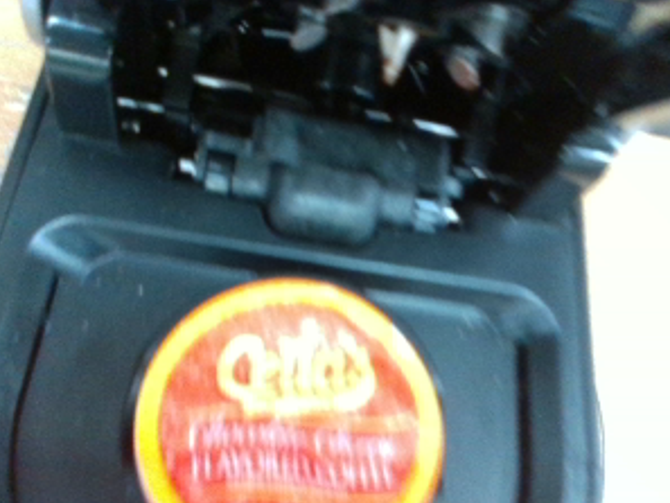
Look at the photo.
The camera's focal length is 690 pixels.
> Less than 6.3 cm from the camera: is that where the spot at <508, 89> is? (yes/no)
no
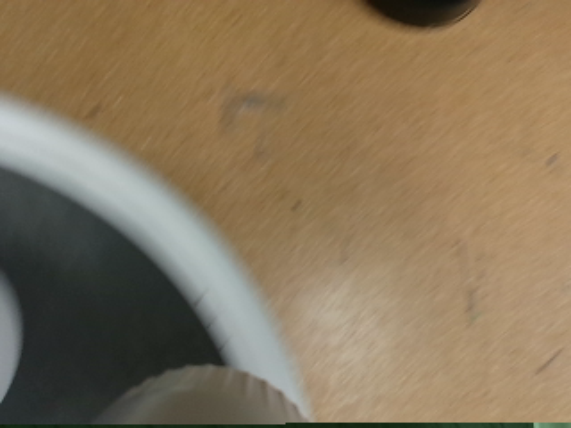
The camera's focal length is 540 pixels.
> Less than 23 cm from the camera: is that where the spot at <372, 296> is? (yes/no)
no
